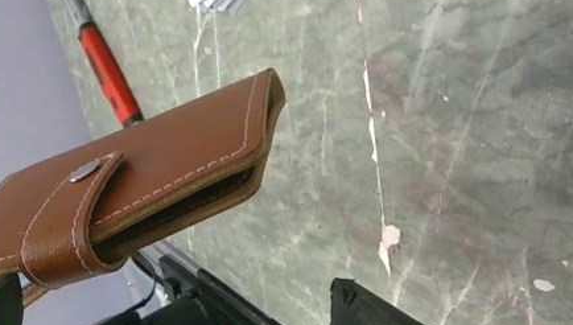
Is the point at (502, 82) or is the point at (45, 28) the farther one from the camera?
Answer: The point at (45, 28).
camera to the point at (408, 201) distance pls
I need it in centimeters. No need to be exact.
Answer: 28 cm.
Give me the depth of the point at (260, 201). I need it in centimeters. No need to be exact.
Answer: 40 cm.
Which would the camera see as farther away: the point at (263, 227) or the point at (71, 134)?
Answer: The point at (71, 134).
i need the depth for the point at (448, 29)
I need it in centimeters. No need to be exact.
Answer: 23 cm.
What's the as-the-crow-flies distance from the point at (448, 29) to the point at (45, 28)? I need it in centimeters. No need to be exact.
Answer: 59 cm.
